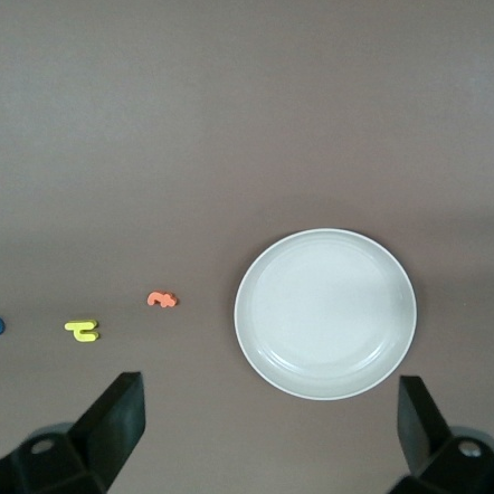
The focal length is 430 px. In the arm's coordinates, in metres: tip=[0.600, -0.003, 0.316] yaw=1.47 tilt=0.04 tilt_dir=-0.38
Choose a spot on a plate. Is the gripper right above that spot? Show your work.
Plate: at (326, 310)
Spot straight below the gripper: (293, 239)
Offset right in the image ≈ 0.037 m
Offset up in the image ≈ -0.084 m
Image right, in the arm's axes = (cos(yaw), sin(yaw)) = (cos(1.47), sin(1.47)) = (0.101, 0.995)
Image up, in the arm's axes = (-sin(yaw), cos(yaw)) = (-0.995, 0.101)
Move = offset right · image right + offset up · image up = 0.037 · (0.101, 0.995) + (-0.084) · (-0.995, 0.101) = (0.087, 0.028) m
New position = tip + move = (0.600, -0.003) + (0.087, 0.028) = (0.687, 0.025) m
Length of the move = √(0.087² + 0.028²) = 0.091 m
Lined up (within 0.02 m)? 0.091 ≥ 0.02, so no
